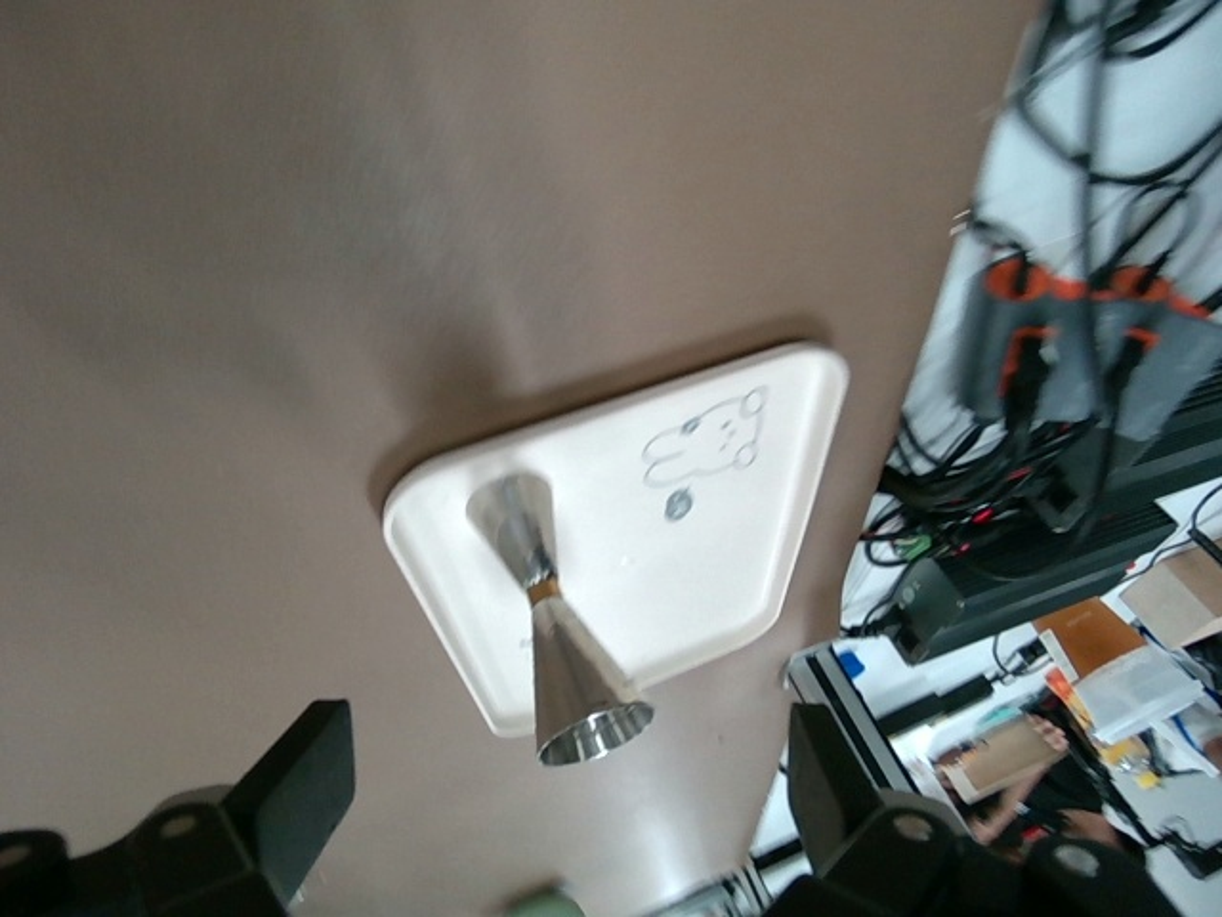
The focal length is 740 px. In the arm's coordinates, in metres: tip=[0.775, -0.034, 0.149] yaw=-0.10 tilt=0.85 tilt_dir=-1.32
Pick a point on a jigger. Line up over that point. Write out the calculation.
Jigger: pixel (556, 640)
Spot straight below the gripper: (416, 337)
Error right in the picture: about 0.015 m
Error up in the picture: about -0.095 m
Picture right, in the arm's axes = (cos(yaw), sin(yaw)) = (cos(-0.10), sin(-0.10)) = (0.995, -0.100)
Picture up, in the arm's axes = (-sin(yaw), cos(yaw)) = (0.100, 0.995)
Move = error right * picture right + error up * picture up = 0.015 * (0.995, -0.100) + (-0.095) * (0.100, 0.995) = (0.005, -0.096) m
New position = tip + move = (0.775, -0.034) + (0.005, -0.096) = (0.780, -0.130) m
Length of the move = sqrt(0.005^2 + (-0.096)^2) = 0.096 m
Lined up to begin with (within 0.02 m)? 0.096 >= 0.02, so no
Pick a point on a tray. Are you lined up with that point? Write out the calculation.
Tray: pixel (764, 480)
Spot straight below the gripper: (416, 337)
Error right in the picture: about 0.160 m
Error up in the picture: about -0.157 m
Picture right, in the arm's axes = (cos(yaw), sin(yaw)) = (cos(-0.10), sin(-0.10)) = (0.995, -0.100)
Picture up, in the arm's axes = (-sin(yaw), cos(yaw)) = (0.100, 0.995)
Move = error right * picture right + error up * picture up = 0.160 * (0.995, -0.100) + (-0.157) * (0.100, 0.995) = (0.144, -0.172) m
New position = tip + move = (0.775, -0.034) + (0.144, -0.172) = (0.919, -0.206) m
Length of the move = sqrt(0.144^2 + (-0.172)^2) = 0.224 m
Lined up (within 0.02 m)? 0.224 >= 0.02, so no
